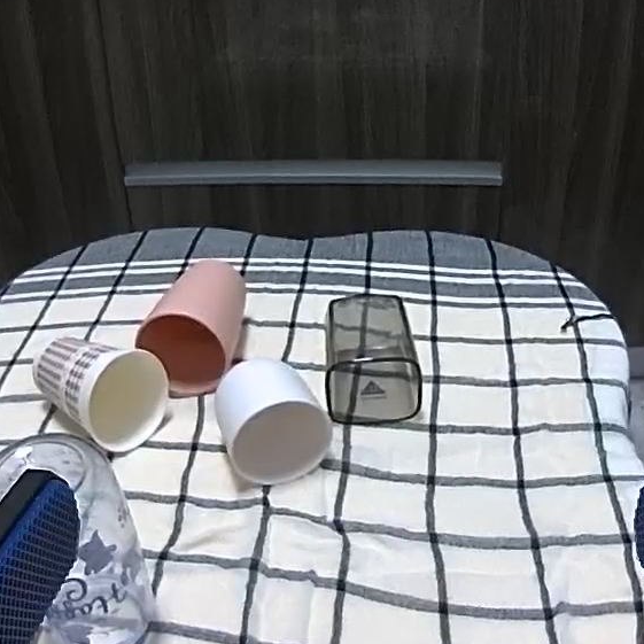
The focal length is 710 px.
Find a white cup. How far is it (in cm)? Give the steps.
Pixel: (272, 423)
Edge pixels: (251, 360), (293, 478)
Size in the image = √((293 − 251)² + (478 − 360)²) = 125 px
Actual size ≈ 8.2 cm
Distance = focal length × actual size / size in the image = 710 × 8.2 / 125 = 46.6 cm
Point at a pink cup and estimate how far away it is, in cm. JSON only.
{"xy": [195, 324], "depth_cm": 51.7}
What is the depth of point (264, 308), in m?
0.628
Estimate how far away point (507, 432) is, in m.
0.486
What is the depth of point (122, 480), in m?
0.448
